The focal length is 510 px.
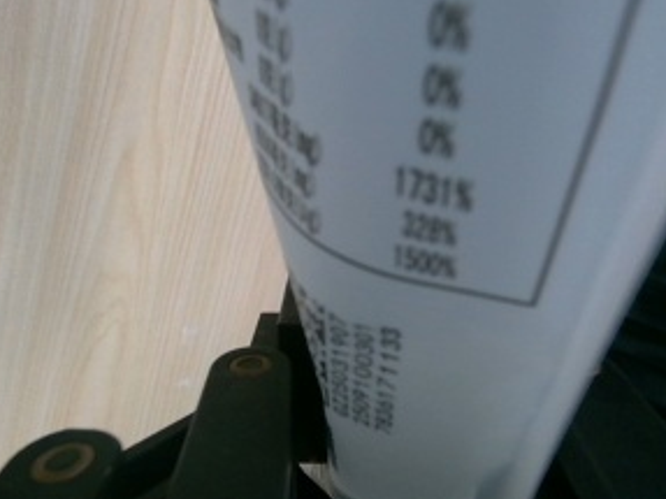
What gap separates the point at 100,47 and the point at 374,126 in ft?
0.601

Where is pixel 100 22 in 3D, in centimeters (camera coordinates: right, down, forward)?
(-8.4, -8.3, 18.5)

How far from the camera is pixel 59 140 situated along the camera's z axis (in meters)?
0.185

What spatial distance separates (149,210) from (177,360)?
121 millimetres

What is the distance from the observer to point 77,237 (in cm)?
21.0

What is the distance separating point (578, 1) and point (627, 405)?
0.187 feet

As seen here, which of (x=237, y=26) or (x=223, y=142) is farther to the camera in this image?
(x=223, y=142)

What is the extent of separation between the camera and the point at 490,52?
0.119 ft

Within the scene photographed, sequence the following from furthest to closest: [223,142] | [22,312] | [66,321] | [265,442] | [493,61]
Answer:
1. [223,142]
2. [66,321]
3. [22,312]
4. [265,442]
5. [493,61]

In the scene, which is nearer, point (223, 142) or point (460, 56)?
point (460, 56)

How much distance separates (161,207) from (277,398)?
0.206 metres

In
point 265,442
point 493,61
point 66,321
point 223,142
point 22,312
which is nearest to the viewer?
point 493,61

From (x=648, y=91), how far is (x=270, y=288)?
410 millimetres

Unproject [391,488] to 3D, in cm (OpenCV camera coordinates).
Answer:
(0.9, 3.7, 7.7)

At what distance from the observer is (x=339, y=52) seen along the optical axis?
4.0cm

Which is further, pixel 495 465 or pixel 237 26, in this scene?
pixel 495 465

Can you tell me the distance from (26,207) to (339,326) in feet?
0.551

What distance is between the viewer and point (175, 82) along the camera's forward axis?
23.2 centimetres

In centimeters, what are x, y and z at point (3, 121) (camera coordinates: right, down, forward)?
(-10.6, -4.1, 16.4)

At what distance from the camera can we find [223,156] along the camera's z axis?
0.293 metres

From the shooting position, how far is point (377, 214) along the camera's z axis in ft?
0.155

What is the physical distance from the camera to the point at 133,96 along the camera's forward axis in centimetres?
21.2

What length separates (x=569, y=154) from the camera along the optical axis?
3.9 cm
